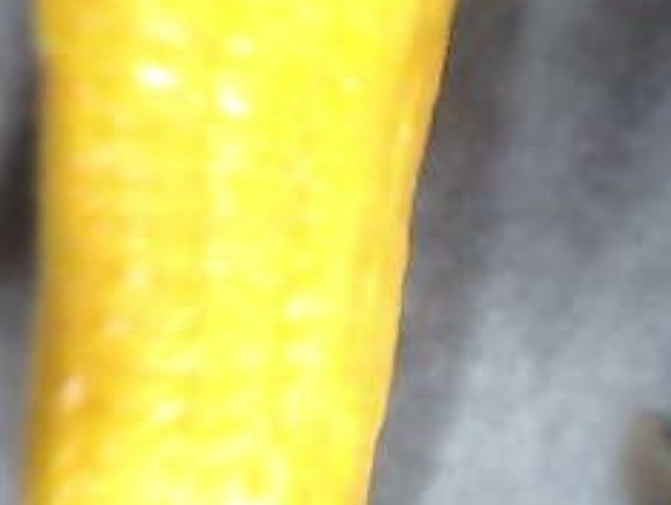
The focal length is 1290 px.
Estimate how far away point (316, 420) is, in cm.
12.2
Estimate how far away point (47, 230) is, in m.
0.127
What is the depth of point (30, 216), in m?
0.155
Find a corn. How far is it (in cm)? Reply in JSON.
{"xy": [250, 139], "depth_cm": 11.5}
